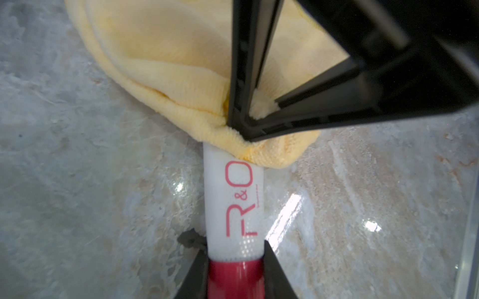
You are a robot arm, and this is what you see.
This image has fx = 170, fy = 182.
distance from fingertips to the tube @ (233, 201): 3.2 cm.
